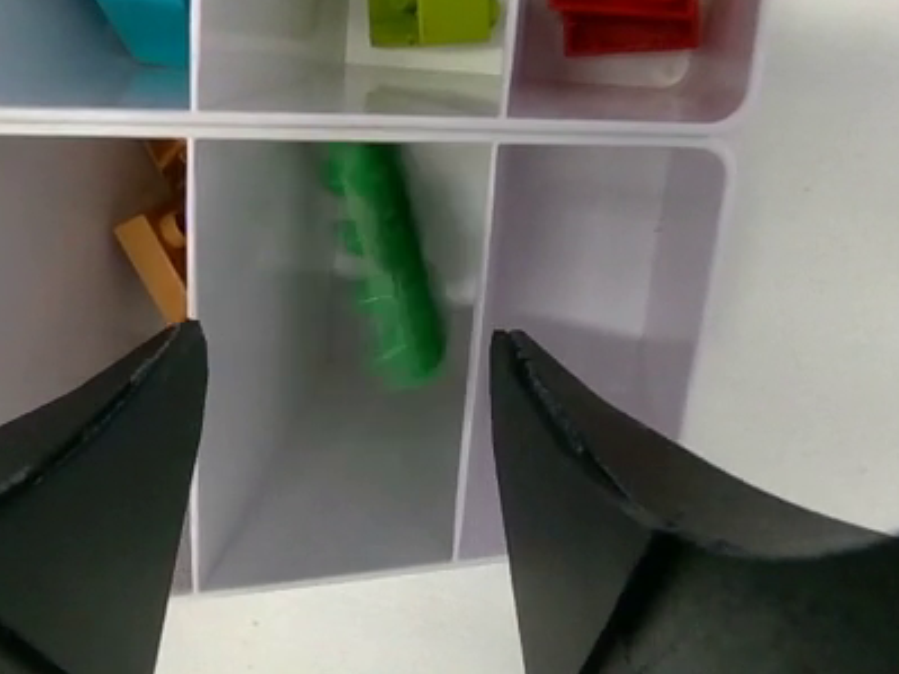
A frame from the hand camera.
Which side should the gripper move toward to decrease its distance from the orange lego at (156,260)?
left
Please determine whether the dark green lego at (388,267) exceeds 0.05 m in straight-line distance from the gripper's fingertips. Return a boolean.
true
